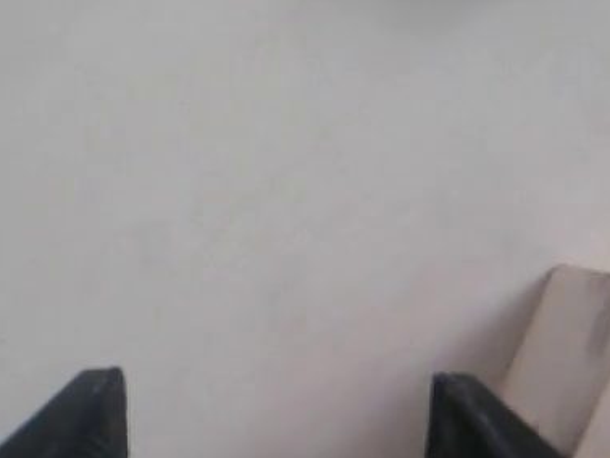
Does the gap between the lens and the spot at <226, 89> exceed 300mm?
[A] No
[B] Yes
[A] No

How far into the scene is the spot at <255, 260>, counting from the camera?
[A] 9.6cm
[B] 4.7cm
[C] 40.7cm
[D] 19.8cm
[D] 19.8cm

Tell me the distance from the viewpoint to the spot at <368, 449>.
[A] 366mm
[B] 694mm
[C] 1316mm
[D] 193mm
[D] 193mm

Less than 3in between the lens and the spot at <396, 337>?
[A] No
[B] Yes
[A] No

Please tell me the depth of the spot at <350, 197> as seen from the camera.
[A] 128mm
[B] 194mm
[B] 194mm

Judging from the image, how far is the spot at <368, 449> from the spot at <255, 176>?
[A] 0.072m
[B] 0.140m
[A] 0.072m

